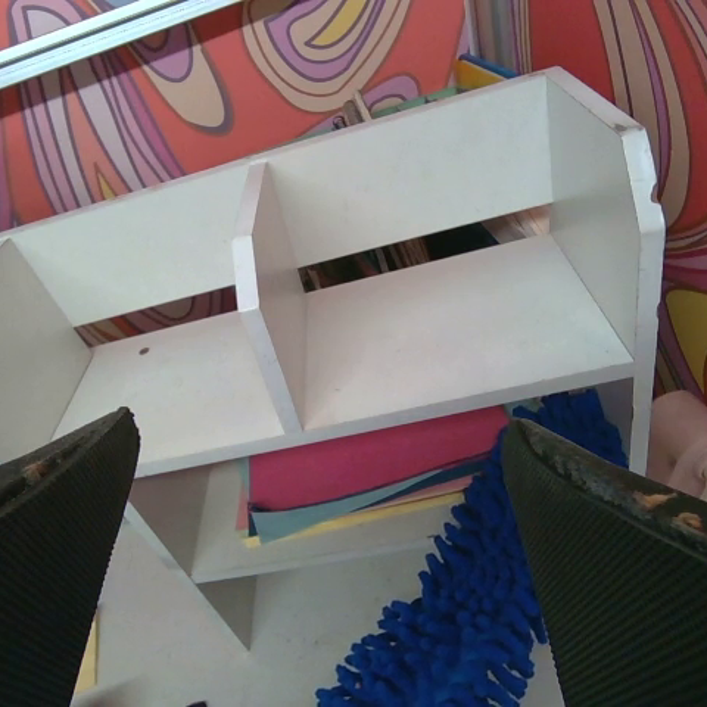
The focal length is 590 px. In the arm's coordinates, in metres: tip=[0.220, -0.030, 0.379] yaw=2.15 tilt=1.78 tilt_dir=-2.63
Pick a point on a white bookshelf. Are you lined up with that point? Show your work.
White bookshelf: pixel (544, 312)
Where the gripper would land, going straight down: (420, 667)
Gap right in the picture ~ 0.103 m
Gap up in the picture ~ 0.193 m
Picture right, in the arm's axes = (cos(yaw), sin(yaw)) = (cos(2.15), sin(2.15)) = (-0.547, 0.837)
Picture up, in the arm's axes = (-sin(yaw), cos(yaw)) = (-0.837, -0.547)
Move = gap right * picture right + gap up * picture up = 0.103 * (-0.547, 0.837) + 0.193 * (-0.837, -0.547) = (-0.218, -0.019) m
Goal = tip + move = (0.220, -0.030) + (-0.218, -0.019) = (0.002, -0.049) m
Length of the move = sqrt((-0.218)**2 + (-0.019)**2) = 0.219 m
Lined up (within 0.02 m)? 0.219 >= 0.02, so no
